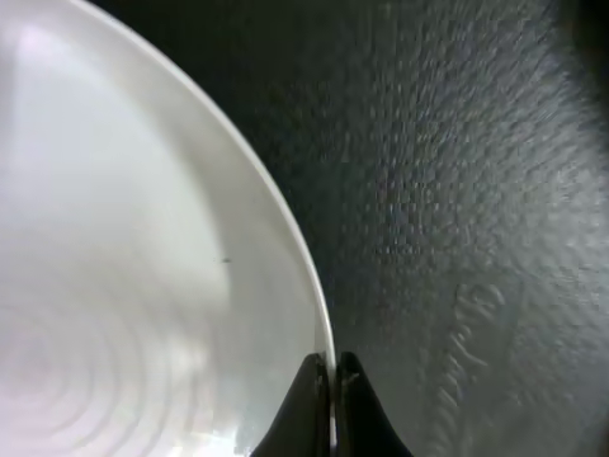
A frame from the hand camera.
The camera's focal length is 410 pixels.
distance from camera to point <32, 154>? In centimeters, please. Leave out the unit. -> 11.0
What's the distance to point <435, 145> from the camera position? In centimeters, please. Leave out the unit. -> 11.2
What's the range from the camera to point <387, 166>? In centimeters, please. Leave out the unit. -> 11.4
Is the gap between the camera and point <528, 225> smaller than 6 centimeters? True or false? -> false
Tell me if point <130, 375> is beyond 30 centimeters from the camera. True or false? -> false
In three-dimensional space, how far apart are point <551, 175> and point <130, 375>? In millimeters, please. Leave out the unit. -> 135
